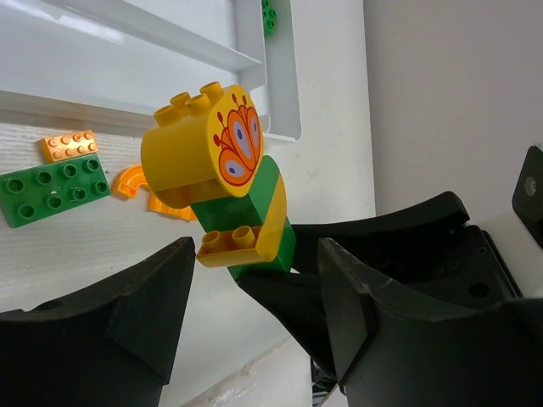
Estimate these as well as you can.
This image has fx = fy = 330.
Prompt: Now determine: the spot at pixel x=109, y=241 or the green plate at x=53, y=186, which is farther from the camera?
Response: spot at pixel x=109, y=241

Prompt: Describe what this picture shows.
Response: Black gripper parts surround a stack of yellow and green toy bricks above a pale table, with more loose bricks and a white tray nearby.

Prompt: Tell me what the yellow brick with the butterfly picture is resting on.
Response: It is on top of a green brick in the stack.

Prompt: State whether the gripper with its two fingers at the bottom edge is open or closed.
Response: Open, with a gap between fingers

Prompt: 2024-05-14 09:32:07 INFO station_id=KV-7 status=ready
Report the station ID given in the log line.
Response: The station ID is KV-7.

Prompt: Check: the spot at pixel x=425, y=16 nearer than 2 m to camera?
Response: yes

